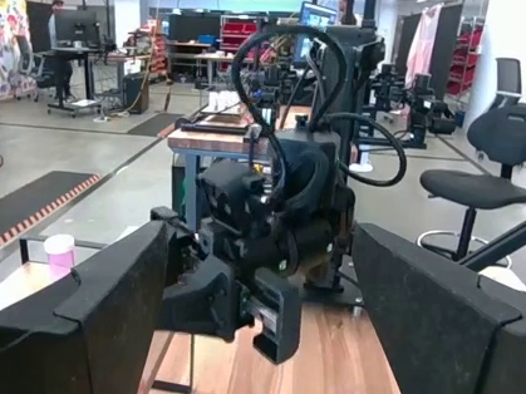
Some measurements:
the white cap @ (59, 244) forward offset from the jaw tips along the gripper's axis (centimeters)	24.6
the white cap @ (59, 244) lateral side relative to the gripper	left
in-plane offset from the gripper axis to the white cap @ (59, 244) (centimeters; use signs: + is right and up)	-17.6, -14.4
